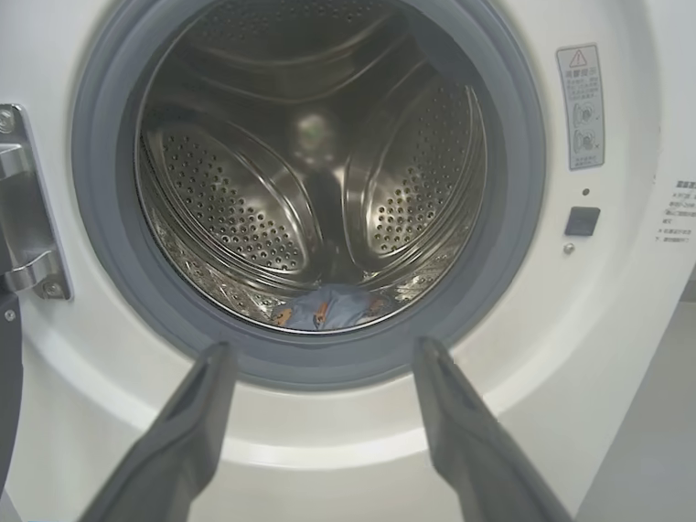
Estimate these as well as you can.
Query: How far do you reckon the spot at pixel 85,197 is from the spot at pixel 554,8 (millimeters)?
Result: About 315 millimeters, straight-line.
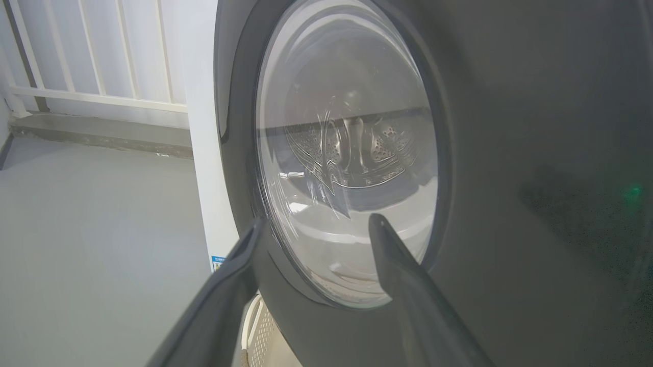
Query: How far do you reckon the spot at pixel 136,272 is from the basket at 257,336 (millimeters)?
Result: About 425 millimeters, straight-line.
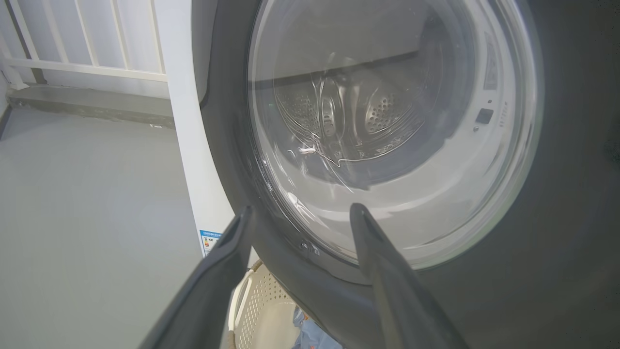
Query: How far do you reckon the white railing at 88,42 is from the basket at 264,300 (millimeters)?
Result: About 1417 millimeters, straight-line.
